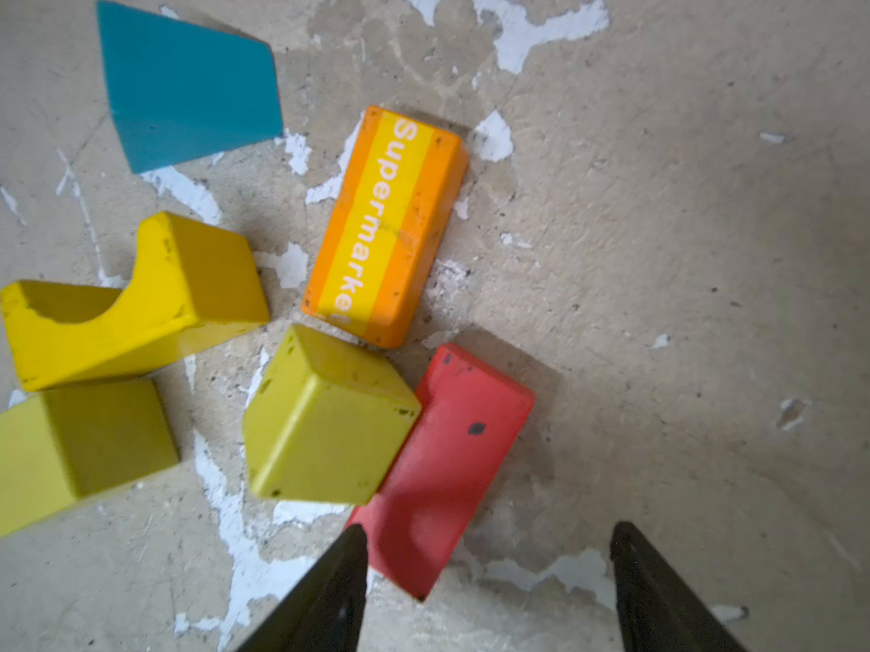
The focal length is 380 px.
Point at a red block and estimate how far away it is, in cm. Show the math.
Position in the image: (463, 440)
Edges: (378, 572), (491, 367)
Size in the image = √((491 − 378)² + (572 − 367)²) = 234 px
Real size ≈ 6.1 cm
Distance = focal length × real size ÷ size in the image = 380 × 6.1 ÷ 234 = 9.9 cm
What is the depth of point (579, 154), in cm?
11.0
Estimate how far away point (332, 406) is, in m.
0.084
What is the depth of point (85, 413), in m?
0.108
